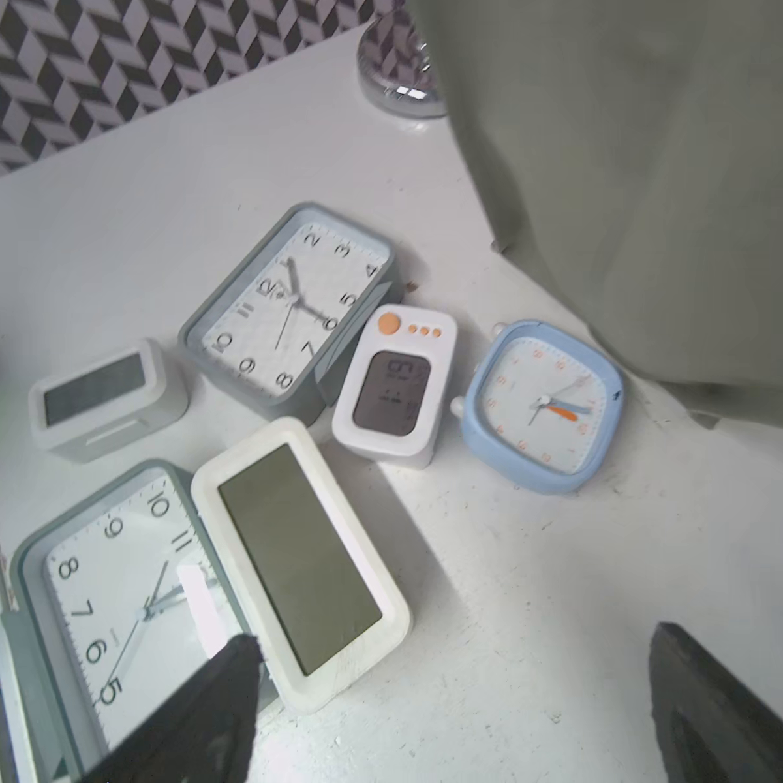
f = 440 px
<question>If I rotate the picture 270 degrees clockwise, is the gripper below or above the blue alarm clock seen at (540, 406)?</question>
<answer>below</answer>
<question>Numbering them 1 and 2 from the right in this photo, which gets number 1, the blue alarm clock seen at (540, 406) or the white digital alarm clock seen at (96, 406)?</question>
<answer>the blue alarm clock</answer>
